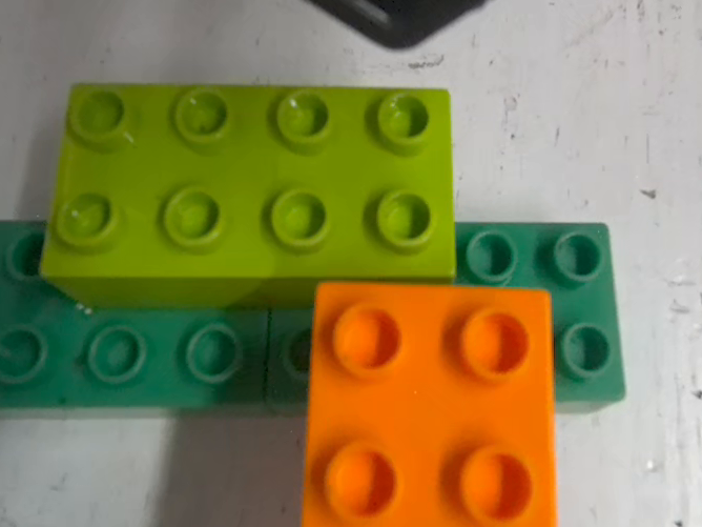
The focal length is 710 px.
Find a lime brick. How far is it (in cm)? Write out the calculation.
Pixel: (228, 195)
Edges: (54, 196), (452, 196)
Size in the image = 452 - 54 = 398 px
Physical size ~ 6.2 cm
Distance = focal length * physical size / size in the image = 710 * 6.2 / 398 = 11.1 cm
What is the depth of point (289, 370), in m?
0.120
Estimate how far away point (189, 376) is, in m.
0.122
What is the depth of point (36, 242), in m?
0.127
